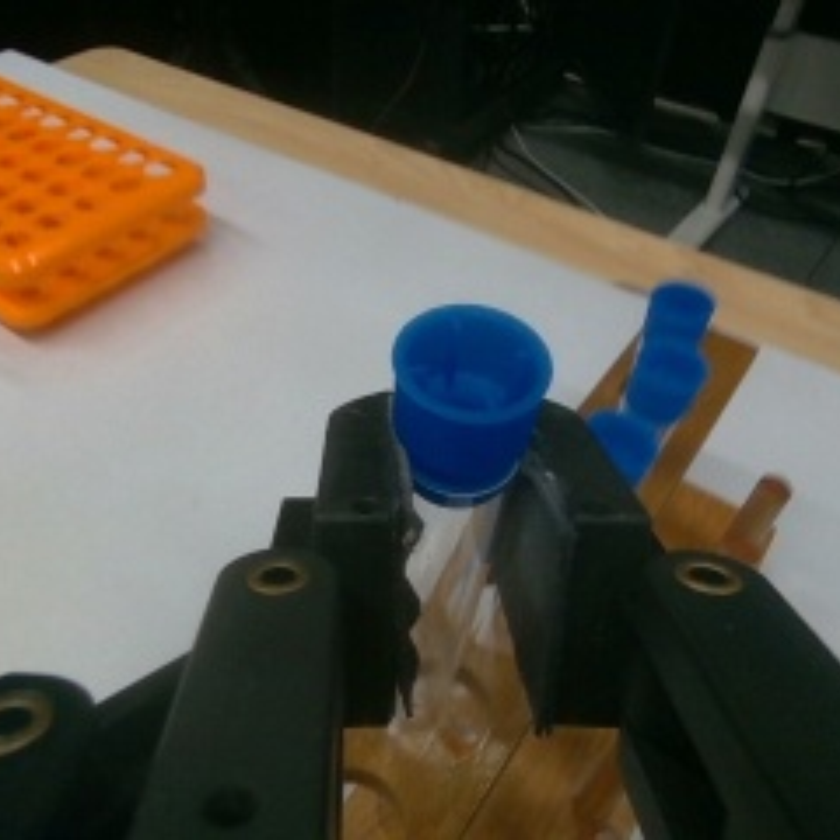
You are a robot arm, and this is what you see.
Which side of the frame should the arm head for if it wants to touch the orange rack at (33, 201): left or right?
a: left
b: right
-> a
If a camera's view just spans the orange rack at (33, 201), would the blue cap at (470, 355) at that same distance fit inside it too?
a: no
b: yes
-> b
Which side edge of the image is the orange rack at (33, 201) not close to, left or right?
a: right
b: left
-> a
